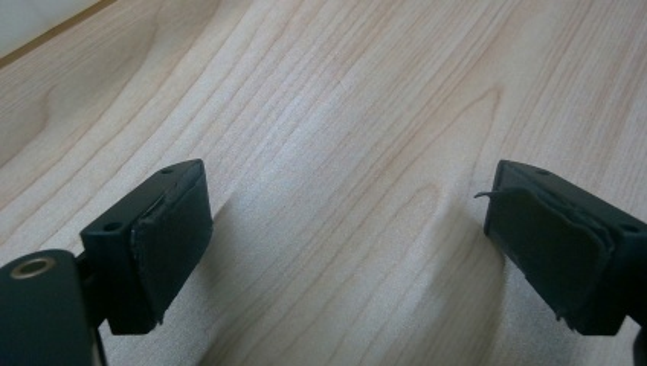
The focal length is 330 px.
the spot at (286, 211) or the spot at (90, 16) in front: spot at (286, 211)
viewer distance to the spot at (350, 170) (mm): 108
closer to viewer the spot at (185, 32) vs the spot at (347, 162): spot at (347, 162)
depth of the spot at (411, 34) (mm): 133
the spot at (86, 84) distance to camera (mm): 122
